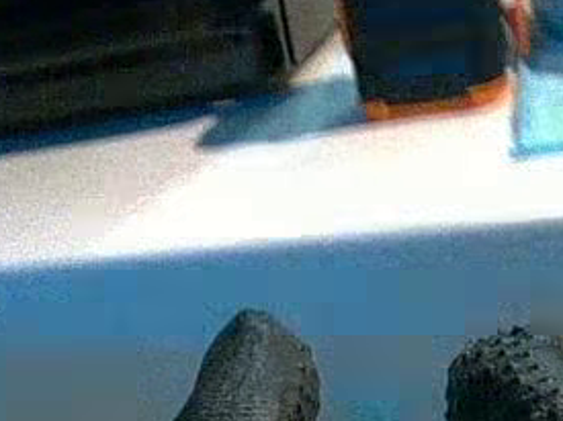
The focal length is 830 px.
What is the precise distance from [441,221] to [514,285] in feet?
0.085

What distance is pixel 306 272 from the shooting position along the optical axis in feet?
0.759

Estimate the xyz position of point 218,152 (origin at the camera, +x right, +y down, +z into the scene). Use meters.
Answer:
(-0.024, -0.022, 0.320)

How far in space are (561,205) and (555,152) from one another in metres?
0.037

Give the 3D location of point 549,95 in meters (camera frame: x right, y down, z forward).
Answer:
(0.091, -0.039, 0.279)

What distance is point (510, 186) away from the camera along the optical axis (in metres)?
0.226

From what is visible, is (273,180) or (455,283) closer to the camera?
(455,283)

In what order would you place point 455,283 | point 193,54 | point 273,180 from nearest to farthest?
point 455,283 < point 273,180 < point 193,54

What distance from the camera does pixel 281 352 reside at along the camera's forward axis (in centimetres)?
8.9

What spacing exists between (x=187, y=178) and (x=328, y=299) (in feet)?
0.295

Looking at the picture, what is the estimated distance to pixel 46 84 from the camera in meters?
0.384

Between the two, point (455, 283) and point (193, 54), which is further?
point (193, 54)

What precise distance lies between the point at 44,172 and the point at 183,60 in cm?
7.5

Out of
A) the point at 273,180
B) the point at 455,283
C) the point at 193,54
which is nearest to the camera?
the point at 455,283

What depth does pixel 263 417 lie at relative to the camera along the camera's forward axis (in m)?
0.077

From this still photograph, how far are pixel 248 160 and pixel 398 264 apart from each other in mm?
96

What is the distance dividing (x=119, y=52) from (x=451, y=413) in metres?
0.291

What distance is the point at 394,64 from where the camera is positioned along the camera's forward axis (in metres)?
0.294

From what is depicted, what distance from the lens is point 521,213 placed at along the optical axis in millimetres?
210

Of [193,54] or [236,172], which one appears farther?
[193,54]

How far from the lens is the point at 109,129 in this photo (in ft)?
1.266

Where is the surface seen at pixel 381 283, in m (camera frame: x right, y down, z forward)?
(0.028, 0.020, 0.226)

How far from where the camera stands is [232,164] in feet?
0.990
